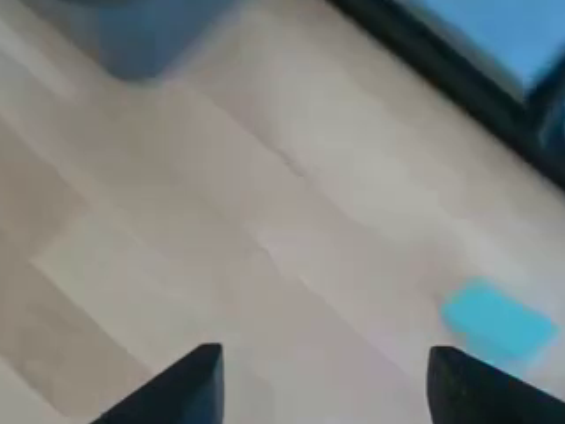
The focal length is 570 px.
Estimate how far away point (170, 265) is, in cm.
32.5
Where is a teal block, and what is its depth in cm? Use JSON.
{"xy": [497, 320], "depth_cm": 33.1}
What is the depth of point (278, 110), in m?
0.347
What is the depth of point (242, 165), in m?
0.339
